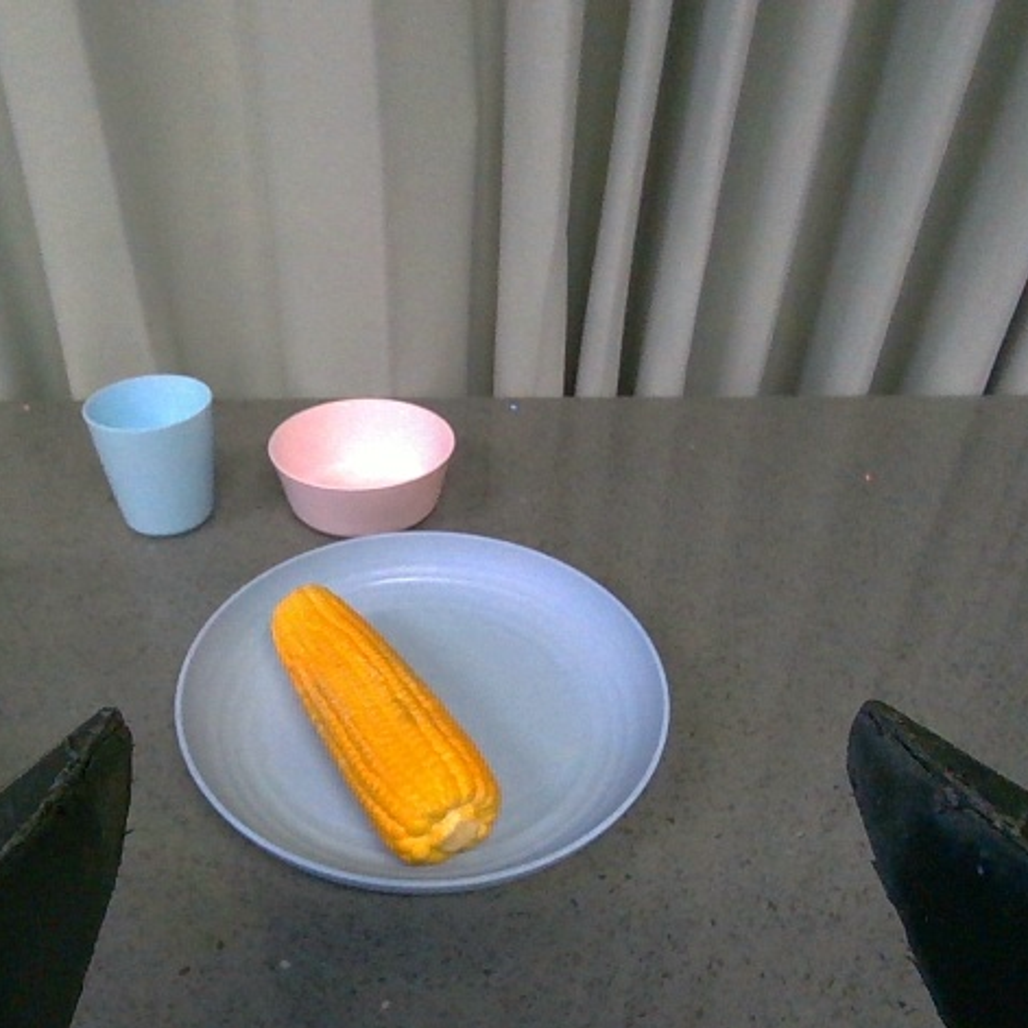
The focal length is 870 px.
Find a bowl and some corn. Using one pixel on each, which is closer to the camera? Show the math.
Bowl: pixel (363, 463), depth ≈ 61.3 cm
Corn: pixel (411, 764), depth ≈ 33.8 cm
Compare the depths: 33.8 < 61.3
Answer: corn
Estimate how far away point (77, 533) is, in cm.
56.0
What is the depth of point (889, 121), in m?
0.612
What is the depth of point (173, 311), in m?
0.705
